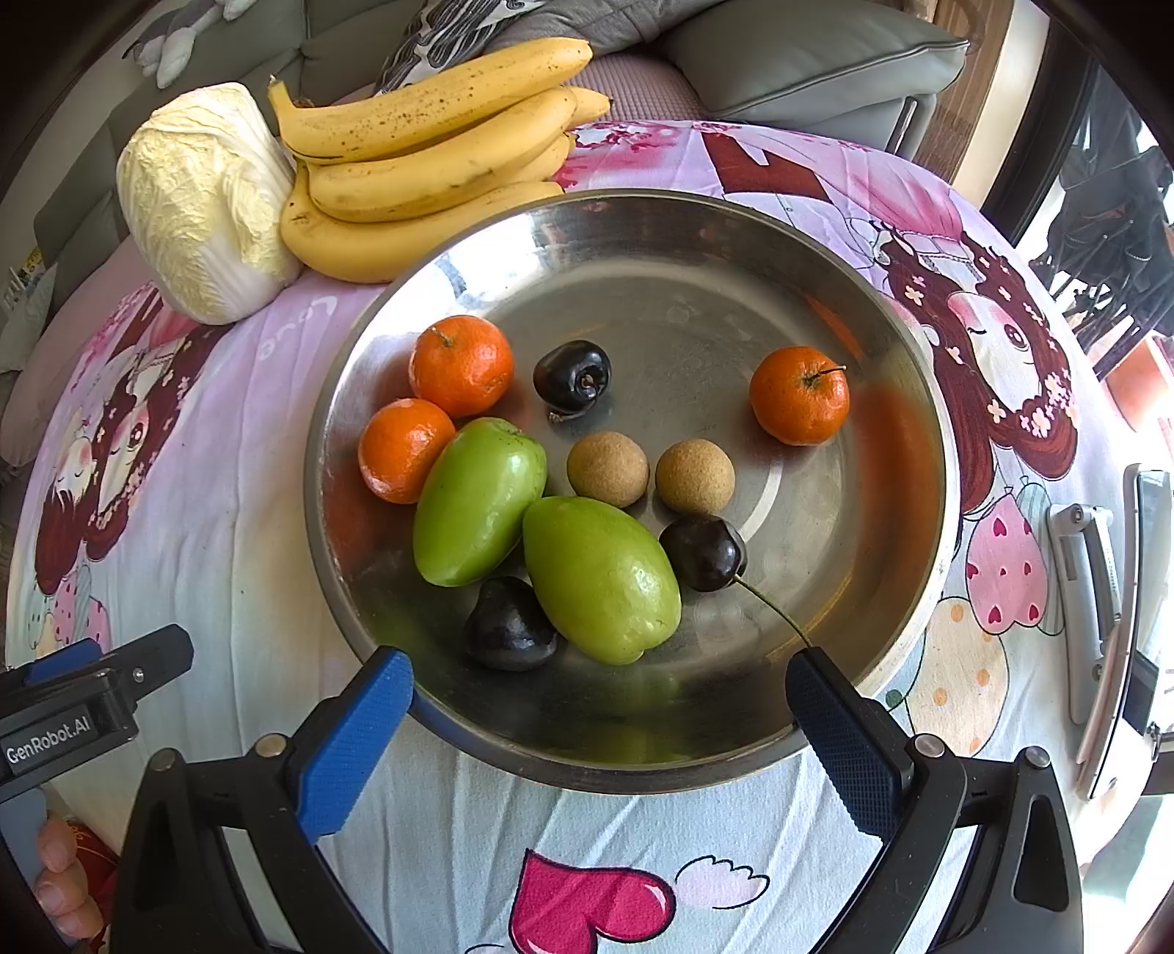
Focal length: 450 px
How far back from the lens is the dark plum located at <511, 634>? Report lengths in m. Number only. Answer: 0.125
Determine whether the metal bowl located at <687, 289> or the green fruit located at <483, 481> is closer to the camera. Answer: green fruit
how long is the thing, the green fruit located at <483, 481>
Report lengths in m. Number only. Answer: 0.055
